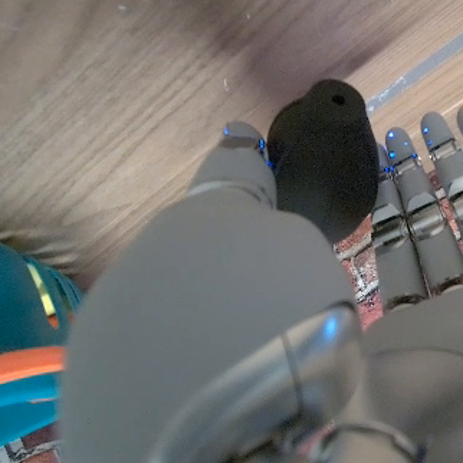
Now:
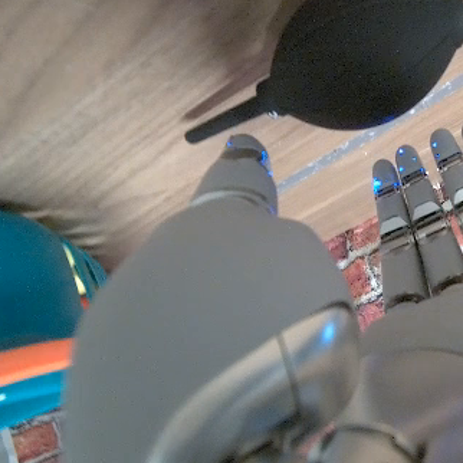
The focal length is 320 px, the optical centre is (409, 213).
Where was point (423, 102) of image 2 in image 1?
[380, 98]
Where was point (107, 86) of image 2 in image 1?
[46, 103]
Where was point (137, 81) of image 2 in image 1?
[76, 95]
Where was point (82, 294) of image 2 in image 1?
[50, 313]
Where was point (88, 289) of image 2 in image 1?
[59, 307]
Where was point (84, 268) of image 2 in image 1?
[53, 287]
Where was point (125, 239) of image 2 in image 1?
[97, 256]
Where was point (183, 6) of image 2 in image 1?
[107, 19]
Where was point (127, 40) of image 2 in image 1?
[57, 56]
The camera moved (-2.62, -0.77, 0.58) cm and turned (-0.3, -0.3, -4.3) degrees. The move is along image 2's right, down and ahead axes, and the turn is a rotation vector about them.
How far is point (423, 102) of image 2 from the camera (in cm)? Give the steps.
In image 1: (380, 98)
Lens distortion: small, but non-square pixels can throw off triangulation
Depth ≈ 25.3 cm
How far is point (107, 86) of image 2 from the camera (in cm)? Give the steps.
In image 1: (46, 103)
Lens distortion: small, but non-square pixels can throw off triangulation
Depth ≈ 13.1 cm
